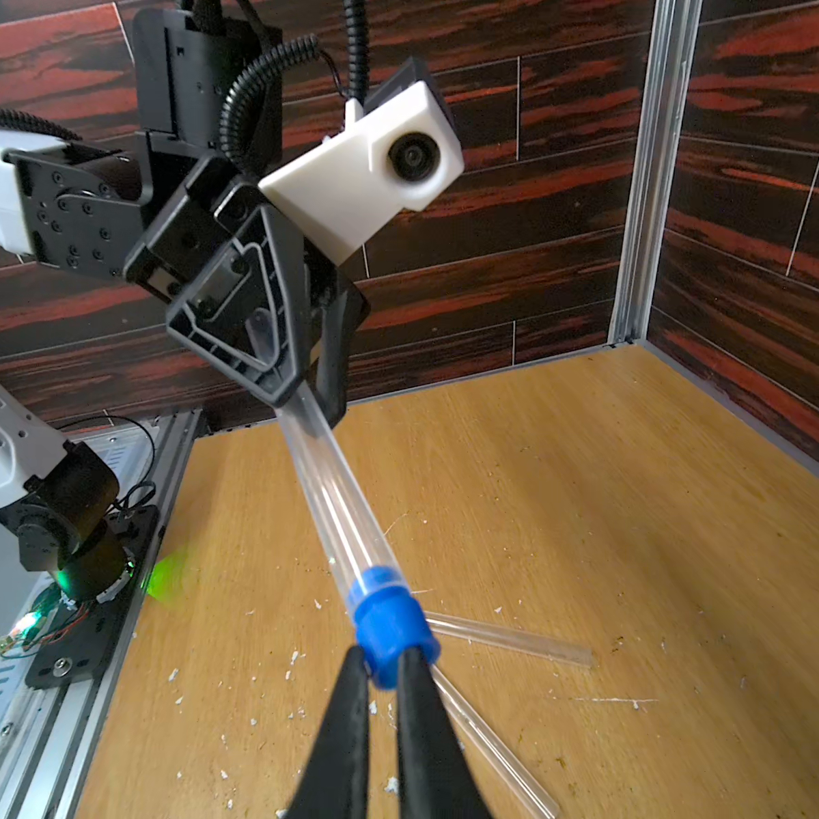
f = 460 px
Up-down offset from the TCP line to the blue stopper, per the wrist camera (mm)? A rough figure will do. 9 up
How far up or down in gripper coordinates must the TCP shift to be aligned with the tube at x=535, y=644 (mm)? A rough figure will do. 246 down
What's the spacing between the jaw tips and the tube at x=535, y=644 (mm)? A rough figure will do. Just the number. 341
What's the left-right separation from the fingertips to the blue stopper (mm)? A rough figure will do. 3 to the right
